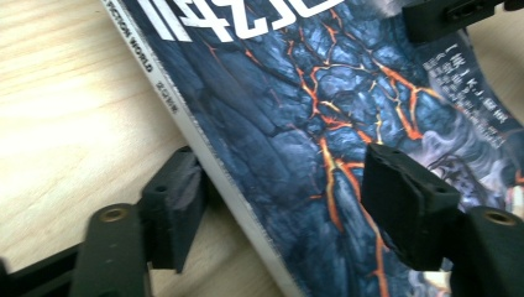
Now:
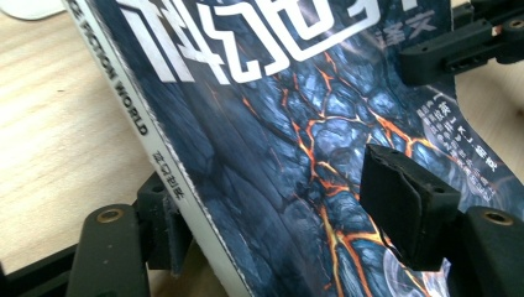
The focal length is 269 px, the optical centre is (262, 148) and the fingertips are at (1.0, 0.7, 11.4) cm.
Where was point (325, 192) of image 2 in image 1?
[326, 126]
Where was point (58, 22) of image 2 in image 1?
out of view
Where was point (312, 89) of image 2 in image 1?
[317, 41]
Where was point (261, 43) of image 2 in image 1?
[270, 3]
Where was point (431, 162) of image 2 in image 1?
[437, 109]
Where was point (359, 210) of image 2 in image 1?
[361, 144]
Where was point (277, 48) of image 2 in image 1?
[285, 7]
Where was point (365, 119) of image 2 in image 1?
[369, 68]
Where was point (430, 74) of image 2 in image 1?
[435, 27]
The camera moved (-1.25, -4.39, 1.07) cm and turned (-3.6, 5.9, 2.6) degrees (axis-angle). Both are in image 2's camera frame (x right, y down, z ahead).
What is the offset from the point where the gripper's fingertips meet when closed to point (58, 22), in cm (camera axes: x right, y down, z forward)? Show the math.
Same point in image 1: out of view, so can't triangulate
Depth ~ 11.1 cm
Right of the camera = (x - centre x) * depth / focal length = (58 - 262) * 11.1 / 269 = -8.4 cm
Down from the camera = (y - centre y) * depth / focal length = (22 - 148) * 11.1 / 269 = -5.2 cm
Offset = (right, down, depth) - fingertips = (-8.4, -5.2, 11.1) - (1.0, 0.7, 11.4) = (-9.4, -5.9, -0.3) cm
Would closing now pinch that exact spot? no
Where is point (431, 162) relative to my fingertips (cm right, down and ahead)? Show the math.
Same point in image 1: (437, 109)
Lens distortion: small
With the camera's turn undone = (437, 109) rotated by (3.6, -5.9, -2.6) degrees = (399, 87)
Shift in y = 87 - 162 = -75 px
Pixels from centre = 87 - 148 = -61 px
Depth = (focal length * move down - pixels from centre * move ahead) / shift = (269 * (-4.39) - (-61) * 1.07) / (-75) = (-1180.91 - (-65.27)) / (-75) = -1115.64 / (-75) = 14.9 cm
Right of the camera = (x - centre x) * depth / focal length = (431 - 262) * 14.9 / 269 = 9.4 cm
Down from the camera = (y - centre y) * depth / focal length = (162 - 148) * 14.9 / 269 = 0.8 cm
Offset = (right, down, depth) - fingertips = (9.4, 0.8, 14.9) - (1.0, 0.7, 11.4) = (8.4, 0.1, 3.5) cm
Would closing now pinch that exact spot? no
